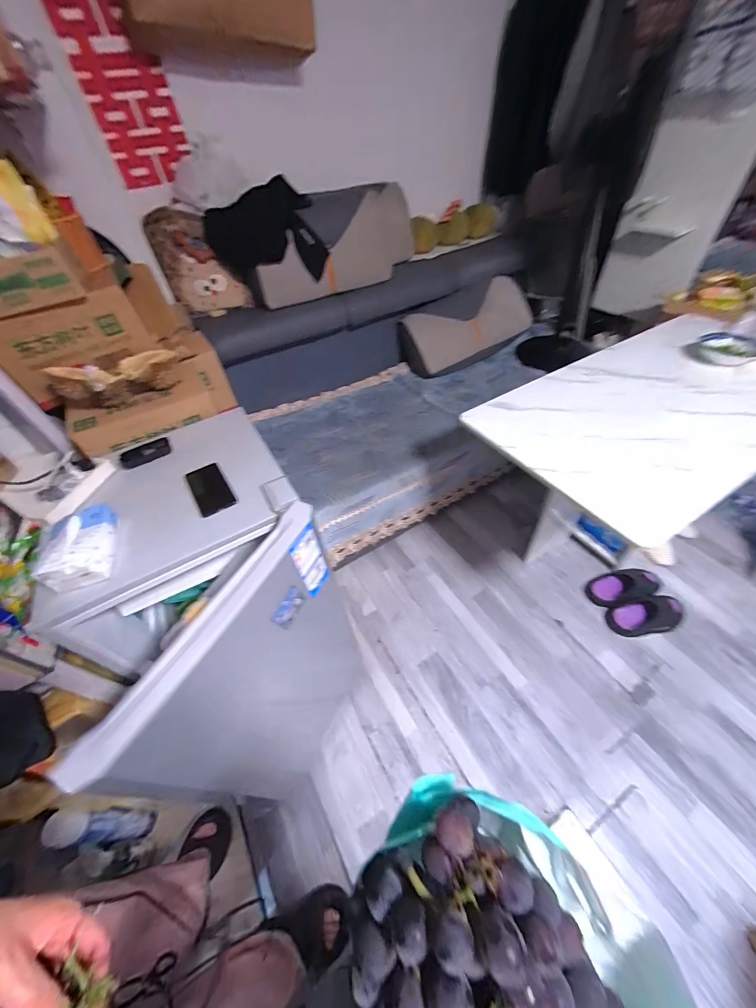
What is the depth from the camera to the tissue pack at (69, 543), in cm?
62.1
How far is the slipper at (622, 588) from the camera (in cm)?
133.9
